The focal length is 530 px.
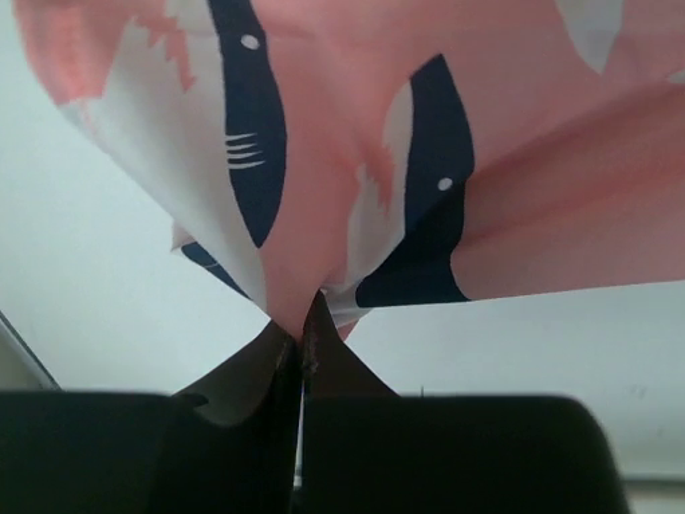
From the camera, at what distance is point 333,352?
0.097 meters

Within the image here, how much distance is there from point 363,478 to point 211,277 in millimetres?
283

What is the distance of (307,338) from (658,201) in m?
0.156

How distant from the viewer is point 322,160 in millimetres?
200

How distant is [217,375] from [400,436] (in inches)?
2.34

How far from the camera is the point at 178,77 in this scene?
202 mm

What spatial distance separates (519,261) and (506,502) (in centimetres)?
19.3

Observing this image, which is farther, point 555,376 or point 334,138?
point 555,376

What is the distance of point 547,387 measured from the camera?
11.99 inches

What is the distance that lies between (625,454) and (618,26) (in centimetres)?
26.6

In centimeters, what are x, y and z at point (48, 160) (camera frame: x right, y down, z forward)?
(-15.8, -5.2, 27.1)

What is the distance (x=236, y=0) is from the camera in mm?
190

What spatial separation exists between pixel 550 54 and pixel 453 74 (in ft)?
0.109

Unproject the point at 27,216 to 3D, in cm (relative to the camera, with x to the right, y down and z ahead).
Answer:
(-18.6, -2.4, 29.8)

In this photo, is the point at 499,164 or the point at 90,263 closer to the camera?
the point at 499,164

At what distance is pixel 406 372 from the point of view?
12.54 inches

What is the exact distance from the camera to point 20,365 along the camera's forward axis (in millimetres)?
405

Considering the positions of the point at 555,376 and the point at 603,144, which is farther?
the point at 555,376

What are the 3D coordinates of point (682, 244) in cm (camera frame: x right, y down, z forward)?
(12.9, -0.5, 19.9)

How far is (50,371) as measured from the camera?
38.6cm

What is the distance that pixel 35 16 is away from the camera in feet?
0.697
